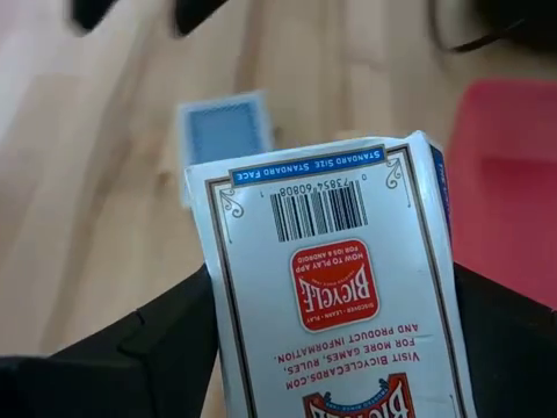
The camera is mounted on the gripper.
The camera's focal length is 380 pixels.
Prompt: Can you measure the surface at x=389, y=333 to the white card box @ x=330, y=289?
Response: approximately 18 mm

Prompt: distance camera the surface at x=324, y=230
Response: approximately 92 mm

Prompt: camera to the white card box @ x=330, y=289 distance pls
Response: approximately 90 mm

Prompt: In this picture, how far from the camera is the surface at x=389, y=333?
Response: approximately 88 mm

Prompt: What distance separates the surface at x=266, y=215 from the camera?
Response: approximately 93 mm

Prompt: Does the surface at x=171, y=45 fall at a range of less than 200 mm from the camera? (Y/N)
Response: N

